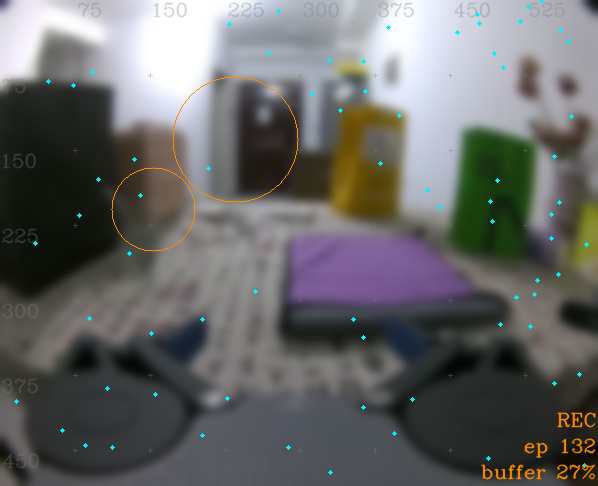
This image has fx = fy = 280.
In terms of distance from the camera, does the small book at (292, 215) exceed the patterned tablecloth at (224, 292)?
yes
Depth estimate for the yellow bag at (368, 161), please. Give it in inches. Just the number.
26.9
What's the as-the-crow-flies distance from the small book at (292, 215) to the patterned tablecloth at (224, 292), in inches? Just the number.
13.8
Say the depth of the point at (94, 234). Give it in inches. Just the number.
15.9
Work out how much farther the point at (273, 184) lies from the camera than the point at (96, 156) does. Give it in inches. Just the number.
176.3
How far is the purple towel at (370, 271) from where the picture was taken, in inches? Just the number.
16.4
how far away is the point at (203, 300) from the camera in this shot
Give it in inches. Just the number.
12.9
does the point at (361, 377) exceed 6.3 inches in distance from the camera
yes
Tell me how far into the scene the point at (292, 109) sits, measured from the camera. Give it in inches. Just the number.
176.0
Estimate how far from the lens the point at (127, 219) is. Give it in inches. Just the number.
15.2
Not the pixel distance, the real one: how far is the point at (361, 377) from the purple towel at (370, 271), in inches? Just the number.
8.5
